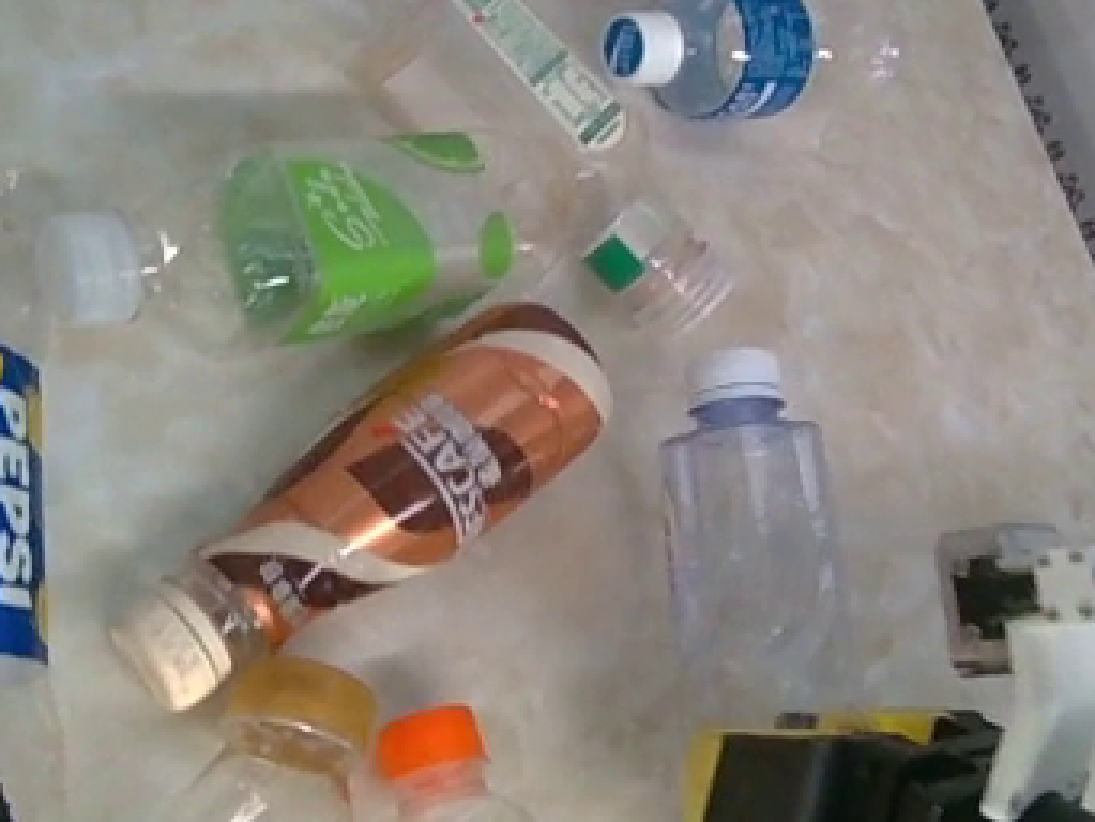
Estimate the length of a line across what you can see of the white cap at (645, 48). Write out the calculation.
Real size ≈ 3.4 cm
Edge pixels: (605, 48), (685, 48)
Size in pixels = 685 - 605 = 80 px
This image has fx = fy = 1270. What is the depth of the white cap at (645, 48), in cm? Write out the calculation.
Depth = focal length * real size / size in pixels = 1270 * 3.4 / 80 = 54.0 cm
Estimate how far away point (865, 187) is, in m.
0.65
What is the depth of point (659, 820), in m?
0.43
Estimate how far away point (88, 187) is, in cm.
40.2
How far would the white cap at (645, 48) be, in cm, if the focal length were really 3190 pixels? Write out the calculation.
Depth = focal length * real size / size in pixels = 3190 * 3.4 / 80 = 135.6 cm
